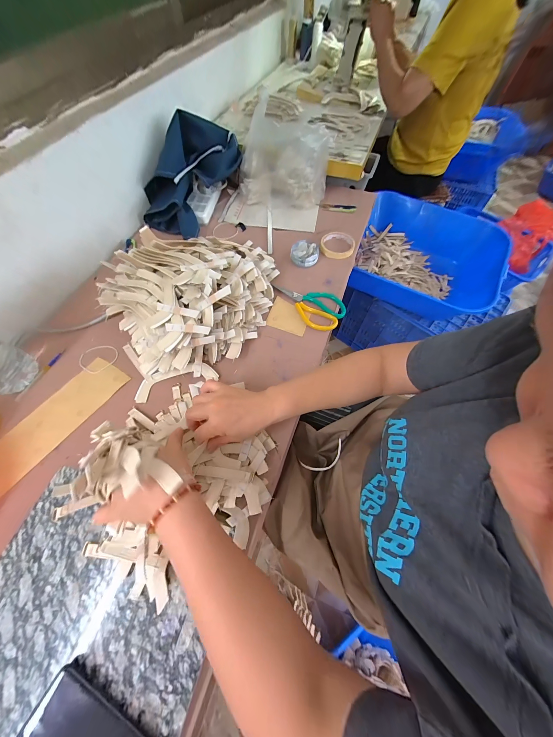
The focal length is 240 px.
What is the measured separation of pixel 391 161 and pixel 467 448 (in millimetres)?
1220

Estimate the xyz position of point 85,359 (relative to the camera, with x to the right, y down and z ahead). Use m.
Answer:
(-0.395, -0.018, 0.496)

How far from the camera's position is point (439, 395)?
0.269 m

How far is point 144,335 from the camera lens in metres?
0.429

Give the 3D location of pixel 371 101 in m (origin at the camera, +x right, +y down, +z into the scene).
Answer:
(0.311, -0.879, 0.787)

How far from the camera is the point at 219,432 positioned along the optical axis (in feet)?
1.085

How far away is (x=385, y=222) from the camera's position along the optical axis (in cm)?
106.7

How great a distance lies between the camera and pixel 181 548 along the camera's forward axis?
0.228m

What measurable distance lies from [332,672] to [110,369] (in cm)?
54.0

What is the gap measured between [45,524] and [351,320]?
120.4 centimetres

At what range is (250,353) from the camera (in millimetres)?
502

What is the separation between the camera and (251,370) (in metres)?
0.486

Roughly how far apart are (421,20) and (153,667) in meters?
2.524

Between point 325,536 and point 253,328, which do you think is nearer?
point 325,536

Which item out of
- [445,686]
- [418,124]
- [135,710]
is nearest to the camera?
[445,686]

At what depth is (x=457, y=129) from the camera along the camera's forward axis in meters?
0.826

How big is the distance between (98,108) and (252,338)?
619 mm

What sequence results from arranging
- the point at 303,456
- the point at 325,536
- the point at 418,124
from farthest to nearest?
the point at 418,124 > the point at 303,456 > the point at 325,536

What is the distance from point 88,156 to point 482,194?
182.3 cm

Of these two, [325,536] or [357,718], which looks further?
[325,536]

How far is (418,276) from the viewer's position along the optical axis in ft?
3.290

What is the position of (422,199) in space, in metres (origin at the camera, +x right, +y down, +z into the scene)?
(0.624, -0.721, 1.022)

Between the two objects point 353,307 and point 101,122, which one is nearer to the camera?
point 101,122
